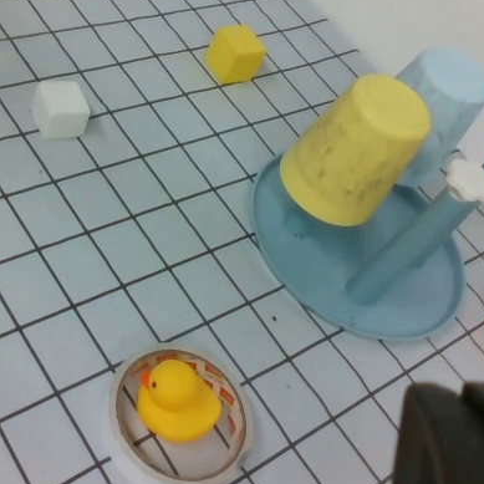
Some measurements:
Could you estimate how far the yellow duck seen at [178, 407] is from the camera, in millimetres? about 430 mm
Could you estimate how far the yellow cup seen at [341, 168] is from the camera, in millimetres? about 484 mm
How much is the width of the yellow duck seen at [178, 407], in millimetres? about 50 mm
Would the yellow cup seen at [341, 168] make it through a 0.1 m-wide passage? yes
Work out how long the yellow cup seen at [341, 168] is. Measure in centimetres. about 10.1 cm
